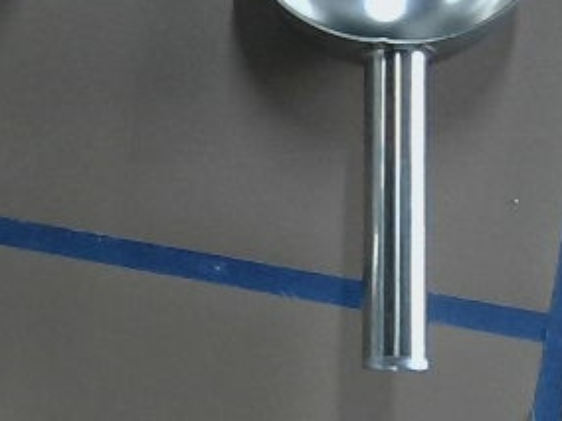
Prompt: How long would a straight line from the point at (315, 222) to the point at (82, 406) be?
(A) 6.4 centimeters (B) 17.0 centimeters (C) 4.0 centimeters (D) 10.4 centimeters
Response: (D)

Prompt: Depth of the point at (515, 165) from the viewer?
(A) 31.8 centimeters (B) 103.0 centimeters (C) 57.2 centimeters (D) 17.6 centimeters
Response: (A)

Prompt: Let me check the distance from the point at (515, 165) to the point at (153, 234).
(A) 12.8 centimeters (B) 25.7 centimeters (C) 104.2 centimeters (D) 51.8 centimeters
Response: (A)

